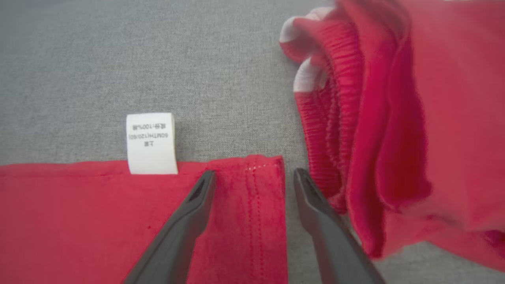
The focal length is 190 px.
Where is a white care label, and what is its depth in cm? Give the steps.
Pixel: (152, 144)
Endpoints: (149, 112), (153, 174)
Size in the image = sqrt((153 - 149)^2 + (174 - 112)^2) = 62 px
Physical size: about 3.7 cm
Depth = focal length * physical size / size in the image = 190 * 3.7 / 62 = 11.3 cm
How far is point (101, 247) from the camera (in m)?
0.11
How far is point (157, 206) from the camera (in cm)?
11.2
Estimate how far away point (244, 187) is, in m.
0.11
